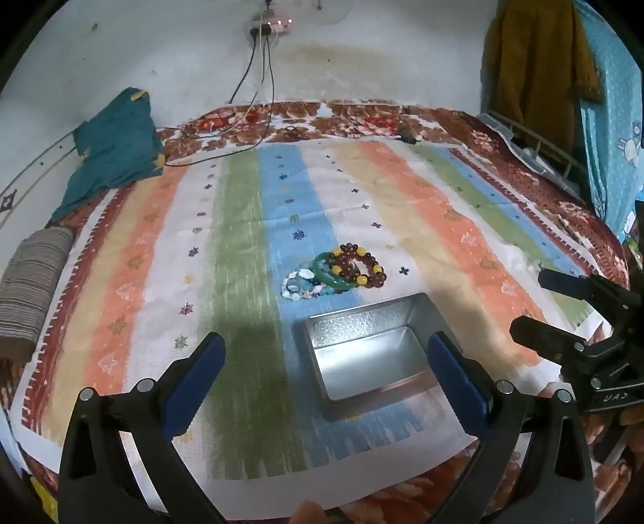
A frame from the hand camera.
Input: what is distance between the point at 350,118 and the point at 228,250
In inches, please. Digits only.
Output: 30.6
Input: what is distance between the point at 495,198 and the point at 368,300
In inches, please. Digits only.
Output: 22.4
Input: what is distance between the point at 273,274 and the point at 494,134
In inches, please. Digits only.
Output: 50.8
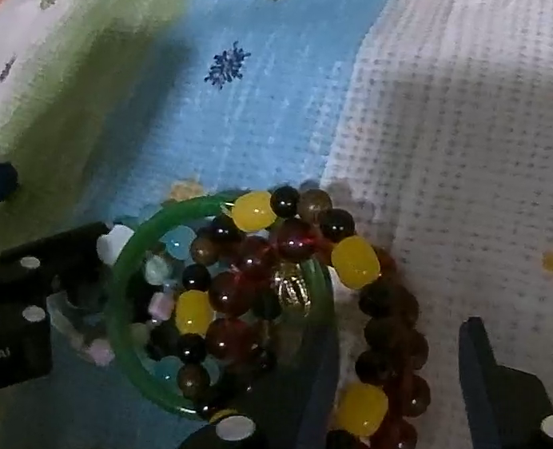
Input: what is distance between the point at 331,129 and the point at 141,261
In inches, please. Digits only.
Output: 3.2
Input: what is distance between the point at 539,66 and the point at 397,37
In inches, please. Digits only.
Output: 2.2
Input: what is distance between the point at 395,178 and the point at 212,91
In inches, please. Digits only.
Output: 3.6
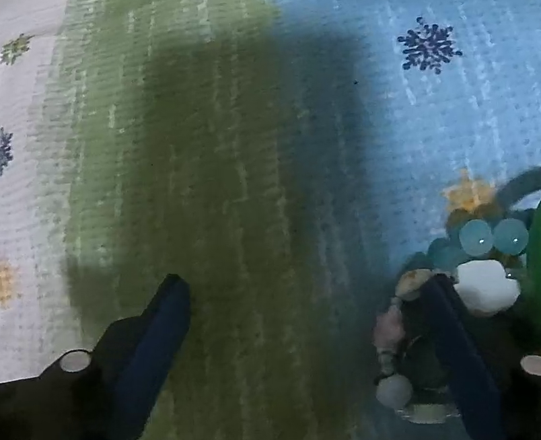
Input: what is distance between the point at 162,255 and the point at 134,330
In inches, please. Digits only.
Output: 2.0
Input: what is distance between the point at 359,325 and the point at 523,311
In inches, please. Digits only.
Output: 1.9
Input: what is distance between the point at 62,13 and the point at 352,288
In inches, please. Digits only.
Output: 7.5
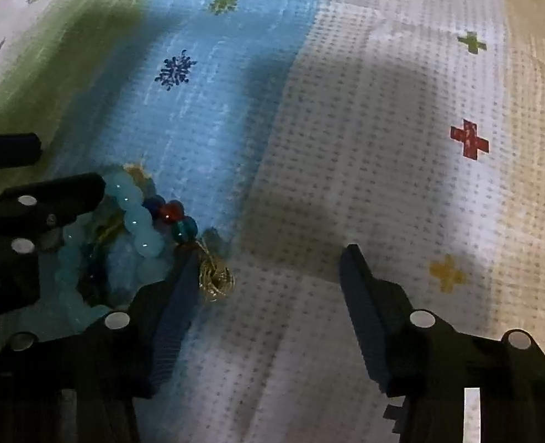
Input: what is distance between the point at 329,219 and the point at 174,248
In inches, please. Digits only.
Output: 2.4
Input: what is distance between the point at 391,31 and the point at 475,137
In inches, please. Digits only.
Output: 2.6
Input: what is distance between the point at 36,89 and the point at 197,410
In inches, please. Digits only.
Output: 7.9
